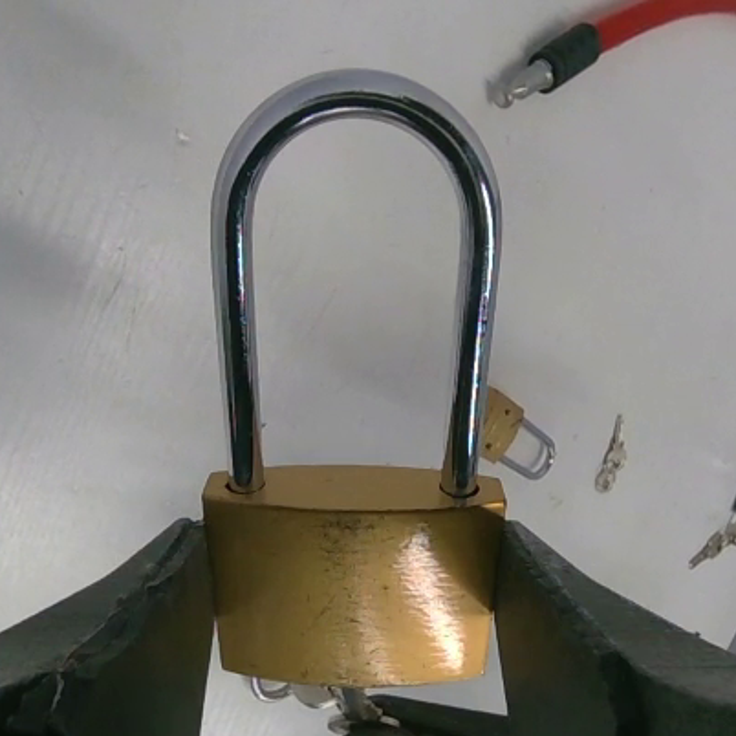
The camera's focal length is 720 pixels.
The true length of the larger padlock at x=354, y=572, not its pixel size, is 4.4 inches.
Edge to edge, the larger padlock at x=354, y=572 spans 1.8 inches.
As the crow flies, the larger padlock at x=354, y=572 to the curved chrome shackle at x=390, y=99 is 3.2 inches.
